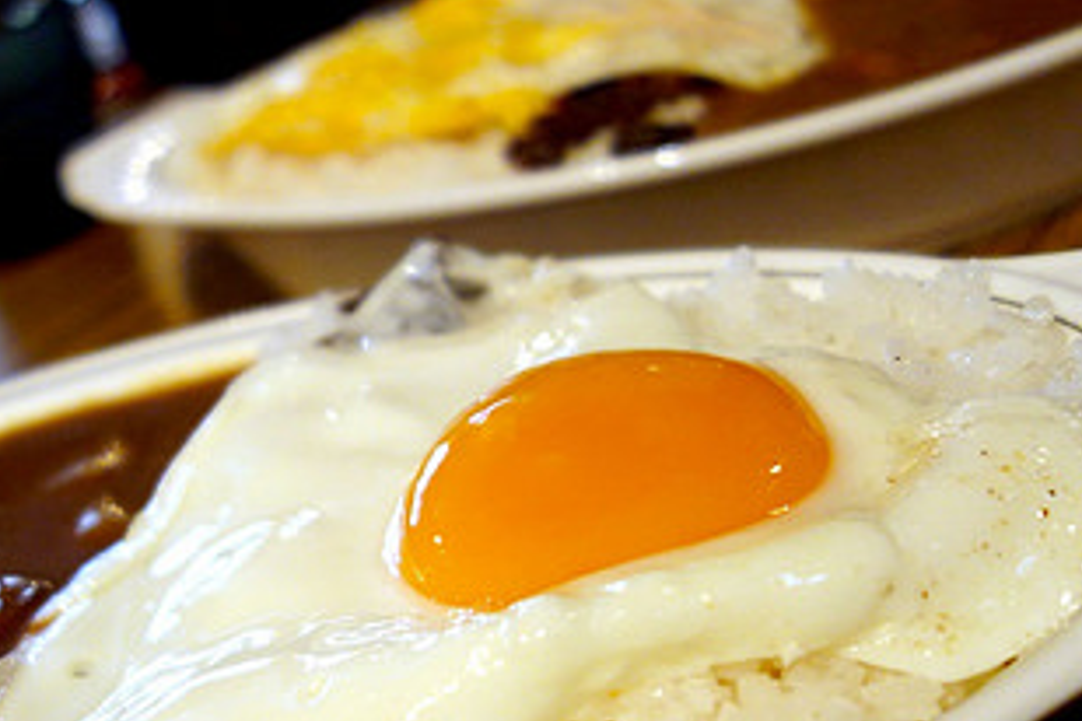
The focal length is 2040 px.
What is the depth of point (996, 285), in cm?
23.7
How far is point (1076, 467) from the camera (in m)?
0.201
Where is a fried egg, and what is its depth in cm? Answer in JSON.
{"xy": [526, 47], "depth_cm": 38.2}
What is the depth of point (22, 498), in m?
0.279
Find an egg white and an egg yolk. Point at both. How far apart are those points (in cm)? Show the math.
Egg white: pixel (432, 701), depth ~ 20.1 cm
Egg yolk: pixel (600, 470), depth ~ 21.6 cm
Difference in the image plane ~ 2.9 cm
Depth difference = 21.6 - 20.1 = 1.5 cm
Straight-line distance = sqrt(difference in the image plane**2 + depth difference**2) = sqrt(2.9**2 + 1.5**2) = 3.3 cm
